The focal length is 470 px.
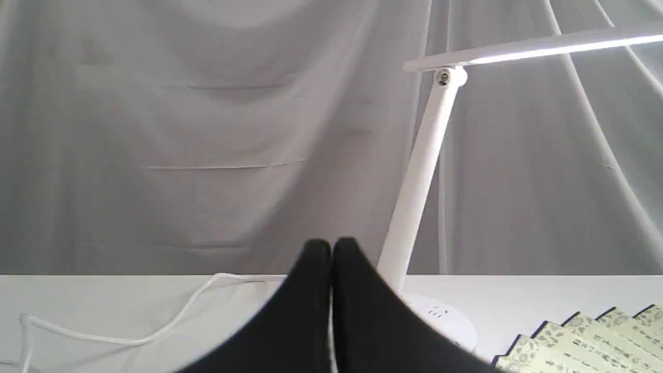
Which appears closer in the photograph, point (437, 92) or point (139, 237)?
point (437, 92)

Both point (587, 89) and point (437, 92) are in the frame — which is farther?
point (587, 89)

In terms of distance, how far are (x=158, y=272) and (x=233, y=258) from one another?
0.840ft

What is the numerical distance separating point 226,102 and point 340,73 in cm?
37.0

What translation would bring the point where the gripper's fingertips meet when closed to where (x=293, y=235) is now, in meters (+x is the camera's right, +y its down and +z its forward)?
(-0.107, 0.220, 1.409)

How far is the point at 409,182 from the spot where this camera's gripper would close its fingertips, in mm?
382

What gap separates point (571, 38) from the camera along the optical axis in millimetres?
372

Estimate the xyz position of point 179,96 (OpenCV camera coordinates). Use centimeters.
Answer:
(-45.8, -19.8, 146.7)

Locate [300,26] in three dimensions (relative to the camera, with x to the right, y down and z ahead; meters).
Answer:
(-0.077, -0.403, 1.414)

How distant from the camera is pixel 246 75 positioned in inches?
57.31

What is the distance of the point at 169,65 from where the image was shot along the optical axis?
144.4 centimetres

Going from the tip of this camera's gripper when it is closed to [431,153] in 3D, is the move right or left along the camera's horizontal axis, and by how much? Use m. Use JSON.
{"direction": "right", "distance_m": 0.105}

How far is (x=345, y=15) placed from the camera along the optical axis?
4.605 ft

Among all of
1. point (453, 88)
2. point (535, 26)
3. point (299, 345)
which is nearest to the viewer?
point (299, 345)

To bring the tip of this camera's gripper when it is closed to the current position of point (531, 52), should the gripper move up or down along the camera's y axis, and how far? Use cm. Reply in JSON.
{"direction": "up", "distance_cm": 12.0}

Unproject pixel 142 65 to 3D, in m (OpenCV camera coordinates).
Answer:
(-0.565, -0.290, 1.442)

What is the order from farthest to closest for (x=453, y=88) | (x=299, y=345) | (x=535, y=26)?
(x=535, y=26), (x=453, y=88), (x=299, y=345)

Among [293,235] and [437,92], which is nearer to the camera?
[437,92]

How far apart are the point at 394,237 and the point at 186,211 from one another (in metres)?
1.153

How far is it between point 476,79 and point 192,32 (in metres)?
0.884

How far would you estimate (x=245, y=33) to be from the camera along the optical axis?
1422mm

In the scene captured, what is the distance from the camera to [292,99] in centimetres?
147.0

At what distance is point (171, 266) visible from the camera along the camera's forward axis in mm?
1561

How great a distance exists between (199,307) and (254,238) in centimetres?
92.4

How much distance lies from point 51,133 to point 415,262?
1.222 m

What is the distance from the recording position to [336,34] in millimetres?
1418

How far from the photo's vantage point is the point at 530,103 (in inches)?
57.73
